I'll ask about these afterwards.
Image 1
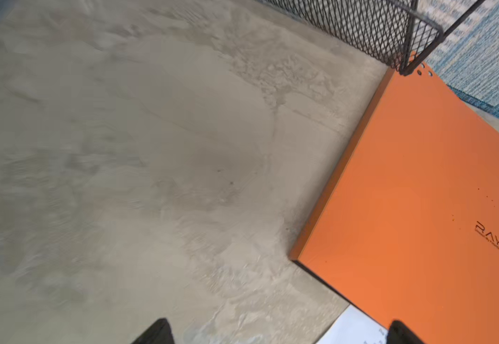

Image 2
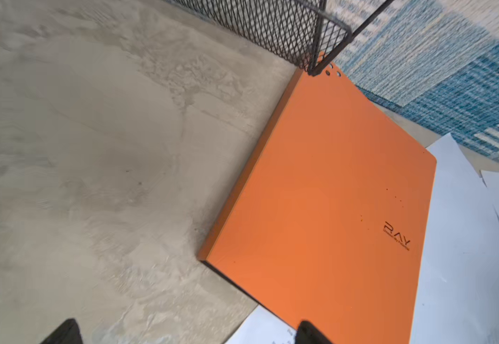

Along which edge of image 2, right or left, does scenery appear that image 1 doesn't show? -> right
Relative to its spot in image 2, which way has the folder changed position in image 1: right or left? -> right
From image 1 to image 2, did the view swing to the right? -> yes
